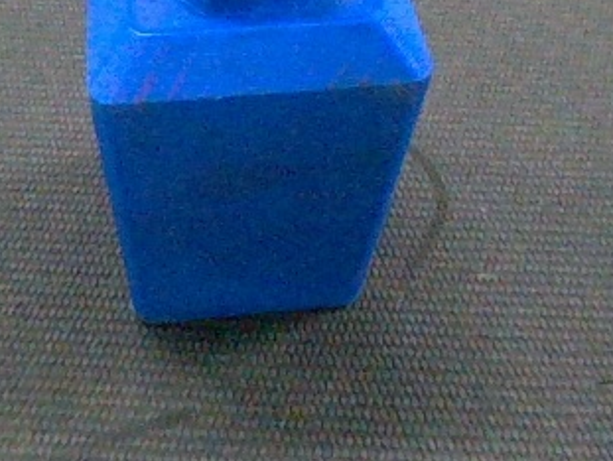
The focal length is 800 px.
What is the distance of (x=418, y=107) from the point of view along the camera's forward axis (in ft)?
0.365

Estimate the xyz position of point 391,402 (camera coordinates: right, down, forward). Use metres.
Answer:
(0.016, 0.033, 0.157)

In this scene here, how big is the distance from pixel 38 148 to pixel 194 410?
7.3 centimetres

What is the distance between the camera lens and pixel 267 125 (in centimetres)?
10.7

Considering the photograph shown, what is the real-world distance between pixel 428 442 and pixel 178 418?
4.7 cm

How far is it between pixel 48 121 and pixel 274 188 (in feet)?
0.295

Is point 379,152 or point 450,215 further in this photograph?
point 450,215

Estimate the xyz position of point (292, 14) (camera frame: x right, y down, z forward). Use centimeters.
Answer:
(-0.2, -2.8, 10.0)

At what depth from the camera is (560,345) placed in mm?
168

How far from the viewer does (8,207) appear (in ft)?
0.560

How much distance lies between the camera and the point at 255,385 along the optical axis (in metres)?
0.155

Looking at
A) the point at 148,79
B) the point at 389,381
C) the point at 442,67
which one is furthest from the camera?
the point at 442,67

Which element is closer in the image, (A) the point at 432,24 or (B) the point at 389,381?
(B) the point at 389,381

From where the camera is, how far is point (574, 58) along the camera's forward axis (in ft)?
0.707

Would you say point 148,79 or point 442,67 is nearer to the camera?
point 148,79

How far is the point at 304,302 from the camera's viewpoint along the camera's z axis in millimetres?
152

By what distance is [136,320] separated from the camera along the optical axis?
15.9 centimetres

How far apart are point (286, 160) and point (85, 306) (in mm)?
67

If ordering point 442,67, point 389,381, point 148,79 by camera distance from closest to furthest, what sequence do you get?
1. point 148,79
2. point 389,381
3. point 442,67

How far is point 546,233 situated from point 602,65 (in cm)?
6.0

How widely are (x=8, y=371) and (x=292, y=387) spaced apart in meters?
0.055

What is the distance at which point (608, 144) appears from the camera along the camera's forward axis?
0.199m

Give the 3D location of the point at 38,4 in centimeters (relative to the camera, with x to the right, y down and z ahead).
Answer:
(-7.3, -6.2, 20.7)
